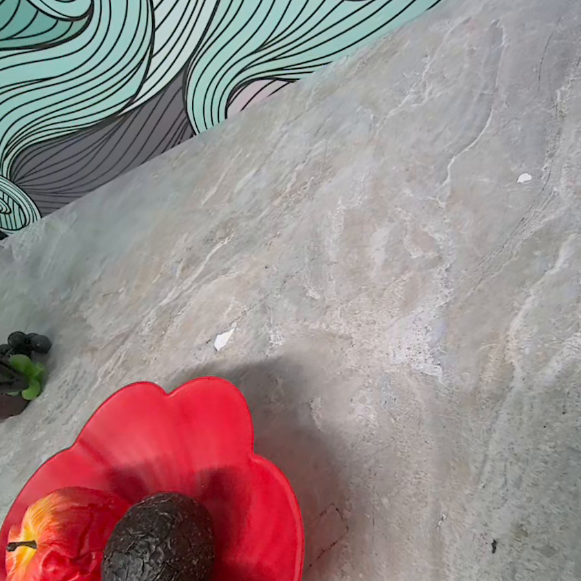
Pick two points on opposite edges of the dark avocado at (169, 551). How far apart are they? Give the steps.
Real size: about 5.6 cm
Edge pixels: (102, 562), (213, 545)
Size in pixels = sqrt((213 - 102)^2 + (562 - 545)^2) = 112 px
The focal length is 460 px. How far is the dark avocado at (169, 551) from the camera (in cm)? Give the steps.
Distance = focal length * real size / size in pixels = 460 * 5.6 / 112 = 23.0 cm
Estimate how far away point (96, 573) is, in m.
0.264
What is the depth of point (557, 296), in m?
0.254
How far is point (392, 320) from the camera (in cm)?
30.0
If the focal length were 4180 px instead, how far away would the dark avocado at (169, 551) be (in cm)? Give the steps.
Distance = focal length * real size / size in pixels = 4180 * 5.6 / 112 = 209.0 cm
